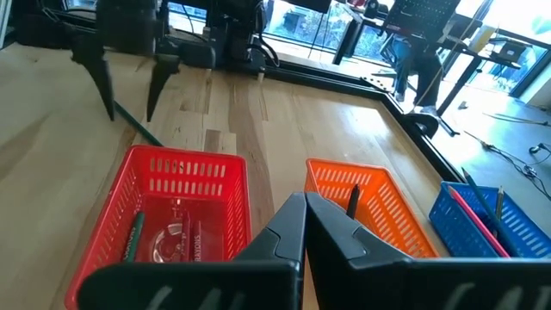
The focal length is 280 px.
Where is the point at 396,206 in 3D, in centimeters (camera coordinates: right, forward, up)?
(13.4, 32.4, -5.9)

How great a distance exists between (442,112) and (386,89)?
290.3 centimetres

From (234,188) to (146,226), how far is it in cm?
9.1

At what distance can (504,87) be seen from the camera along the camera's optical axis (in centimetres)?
393.8

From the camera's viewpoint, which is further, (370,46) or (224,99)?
(370,46)

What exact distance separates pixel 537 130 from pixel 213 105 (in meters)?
4.761

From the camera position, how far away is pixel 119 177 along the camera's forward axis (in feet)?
0.763

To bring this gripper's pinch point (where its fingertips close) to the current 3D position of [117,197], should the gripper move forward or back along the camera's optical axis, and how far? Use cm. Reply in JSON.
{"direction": "forward", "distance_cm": 11.7}

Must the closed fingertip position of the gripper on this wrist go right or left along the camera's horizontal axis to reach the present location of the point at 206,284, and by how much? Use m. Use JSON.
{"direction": "left", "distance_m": 0.020}

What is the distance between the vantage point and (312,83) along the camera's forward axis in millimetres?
635

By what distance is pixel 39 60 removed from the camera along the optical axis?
1.396ft

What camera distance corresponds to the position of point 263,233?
0.070 meters

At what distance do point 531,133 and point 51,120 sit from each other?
4.703 meters

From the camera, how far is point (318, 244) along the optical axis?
0.081 meters

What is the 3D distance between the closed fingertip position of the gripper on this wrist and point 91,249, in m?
0.161

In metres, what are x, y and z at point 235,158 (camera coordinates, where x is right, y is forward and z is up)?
(-0.048, 0.292, -0.004)

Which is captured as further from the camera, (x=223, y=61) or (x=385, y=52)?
(x=385, y=52)

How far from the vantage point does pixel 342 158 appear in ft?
1.480

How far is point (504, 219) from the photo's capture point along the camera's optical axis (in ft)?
1.236

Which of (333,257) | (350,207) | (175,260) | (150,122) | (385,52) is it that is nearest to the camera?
(333,257)

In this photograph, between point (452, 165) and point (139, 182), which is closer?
point (139, 182)

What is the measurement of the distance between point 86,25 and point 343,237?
2.210ft

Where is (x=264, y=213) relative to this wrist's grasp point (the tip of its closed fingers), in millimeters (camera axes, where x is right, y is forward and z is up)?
(-29, 210, -49)

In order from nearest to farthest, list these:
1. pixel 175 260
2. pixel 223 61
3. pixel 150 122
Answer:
pixel 175 260 < pixel 150 122 < pixel 223 61

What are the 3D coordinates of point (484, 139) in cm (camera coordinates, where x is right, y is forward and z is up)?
(214.9, 292.2, 16.2)

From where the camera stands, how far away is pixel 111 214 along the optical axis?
215 mm

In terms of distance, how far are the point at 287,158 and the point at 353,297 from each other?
1.168ft
